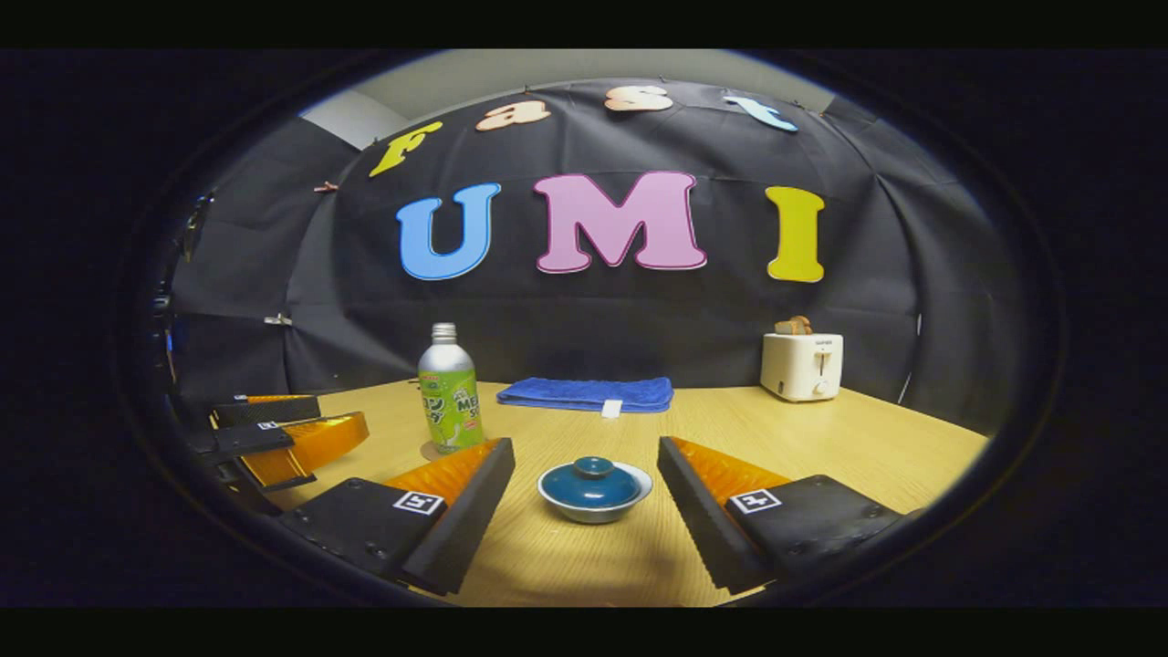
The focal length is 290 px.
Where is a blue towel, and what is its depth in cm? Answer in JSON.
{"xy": [549, 393], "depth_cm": 60.2}
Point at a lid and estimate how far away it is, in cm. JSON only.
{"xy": [589, 484], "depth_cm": 18.1}
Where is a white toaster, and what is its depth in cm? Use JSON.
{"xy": [800, 357], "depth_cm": 44.3}
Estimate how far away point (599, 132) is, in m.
0.569
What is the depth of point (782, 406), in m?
0.463
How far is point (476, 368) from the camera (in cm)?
73.3
